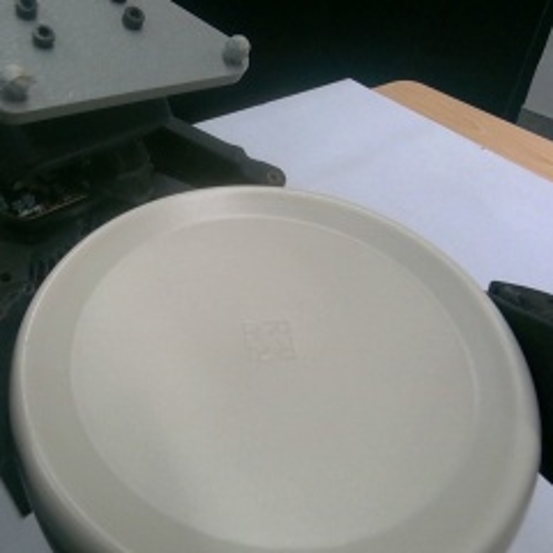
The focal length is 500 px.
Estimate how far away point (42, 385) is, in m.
0.072
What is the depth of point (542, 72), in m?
1.597
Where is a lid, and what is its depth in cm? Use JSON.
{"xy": [275, 395], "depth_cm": 7.3}
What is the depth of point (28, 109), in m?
0.098
